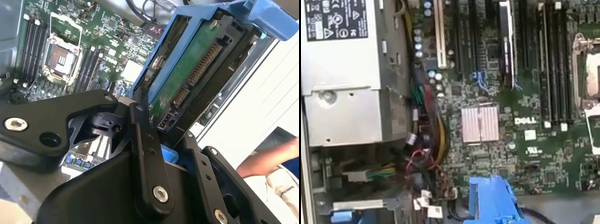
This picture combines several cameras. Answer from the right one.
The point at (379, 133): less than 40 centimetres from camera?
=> yep
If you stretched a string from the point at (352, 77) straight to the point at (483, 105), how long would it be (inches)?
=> Estimated: 7.4 inches.
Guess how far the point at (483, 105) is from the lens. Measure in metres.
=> The depth is 0.451 metres.
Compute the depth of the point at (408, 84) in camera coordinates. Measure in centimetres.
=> 44.2 centimetres, roughly.
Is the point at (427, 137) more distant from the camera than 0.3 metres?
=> yep
